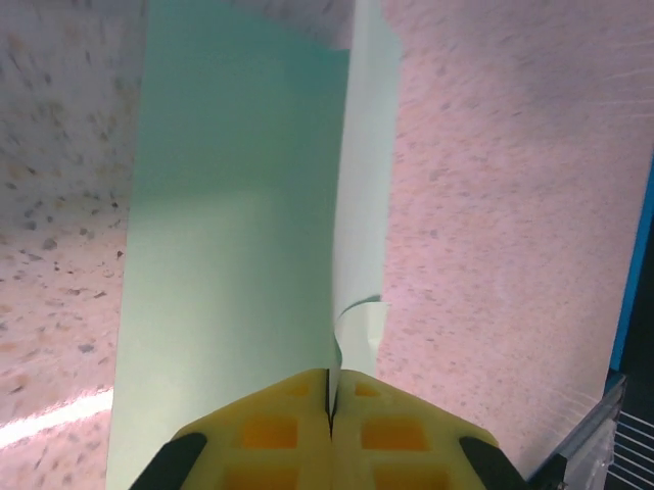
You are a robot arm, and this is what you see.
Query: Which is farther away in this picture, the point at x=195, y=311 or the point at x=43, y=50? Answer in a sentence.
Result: Between the point at x=195, y=311 and the point at x=43, y=50, the object deeper in the scene is the point at x=195, y=311.
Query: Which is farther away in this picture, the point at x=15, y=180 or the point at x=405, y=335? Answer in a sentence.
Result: Between the point at x=15, y=180 and the point at x=405, y=335, the object deeper in the scene is the point at x=405, y=335.
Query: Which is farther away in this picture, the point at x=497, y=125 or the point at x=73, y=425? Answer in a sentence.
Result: Between the point at x=497, y=125 and the point at x=73, y=425, the object deeper in the scene is the point at x=497, y=125.
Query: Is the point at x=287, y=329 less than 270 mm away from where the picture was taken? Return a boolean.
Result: true
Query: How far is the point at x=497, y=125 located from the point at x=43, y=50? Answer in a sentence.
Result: A string stretched from the point at x=497, y=125 to the point at x=43, y=50 would measure 227 mm.
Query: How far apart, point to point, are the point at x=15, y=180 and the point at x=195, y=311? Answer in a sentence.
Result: As the crow flies, the point at x=15, y=180 to the point at x=195, y=311 is 68 mm.
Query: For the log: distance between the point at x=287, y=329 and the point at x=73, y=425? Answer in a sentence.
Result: The direct distance between the point at x=287, y=329 and the point at x=73, y=425 works out to 83 mm.
